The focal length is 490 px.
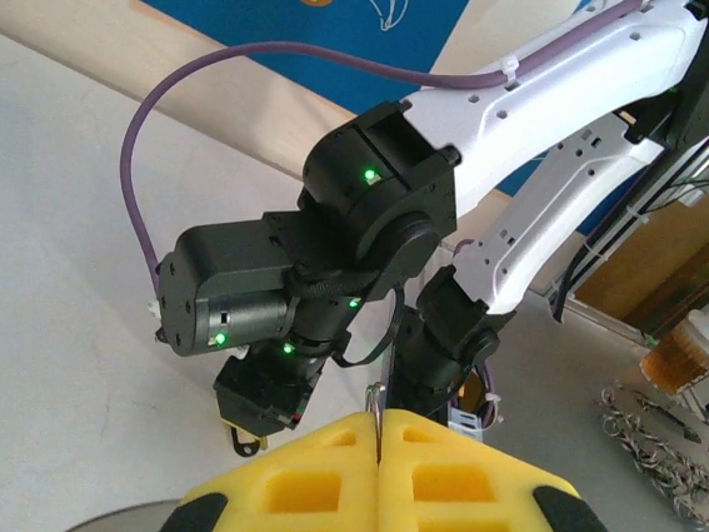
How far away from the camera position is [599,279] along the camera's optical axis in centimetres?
102.1

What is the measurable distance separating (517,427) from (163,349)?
1.321 ft

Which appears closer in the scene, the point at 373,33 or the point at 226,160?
the point at 373,33

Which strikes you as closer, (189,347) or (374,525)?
(374,525)

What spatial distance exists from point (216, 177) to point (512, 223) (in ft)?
1.36

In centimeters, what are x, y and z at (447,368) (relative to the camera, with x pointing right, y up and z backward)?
(9.7, -10.6, -51.1)

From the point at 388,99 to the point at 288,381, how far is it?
49.4 cm

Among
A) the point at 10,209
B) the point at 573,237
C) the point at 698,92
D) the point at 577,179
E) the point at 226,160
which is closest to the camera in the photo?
the point at 698,92

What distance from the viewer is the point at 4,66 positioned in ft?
2.13

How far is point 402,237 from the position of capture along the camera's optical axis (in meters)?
0.25

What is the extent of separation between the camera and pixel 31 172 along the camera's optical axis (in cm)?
53.7

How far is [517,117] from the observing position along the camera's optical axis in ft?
0.86

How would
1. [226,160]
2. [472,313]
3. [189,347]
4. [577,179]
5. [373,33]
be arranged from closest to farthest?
[189,347] → [577,179] → [472,313] → [373,33] → [226,160]

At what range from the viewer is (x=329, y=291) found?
0.865 ft

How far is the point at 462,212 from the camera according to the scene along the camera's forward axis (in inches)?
11.21

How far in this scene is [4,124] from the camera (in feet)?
1.87

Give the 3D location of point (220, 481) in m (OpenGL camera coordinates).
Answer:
(-0.019, -0.030, -0.070)

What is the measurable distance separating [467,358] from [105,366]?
12.91 inches

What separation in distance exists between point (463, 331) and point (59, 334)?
1.158 ft

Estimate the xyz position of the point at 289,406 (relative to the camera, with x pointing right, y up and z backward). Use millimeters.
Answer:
(-45, -97, -344)

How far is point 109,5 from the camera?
0.69 m

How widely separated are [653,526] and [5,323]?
68.9 cm

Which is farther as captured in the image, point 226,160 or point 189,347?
point 226,160
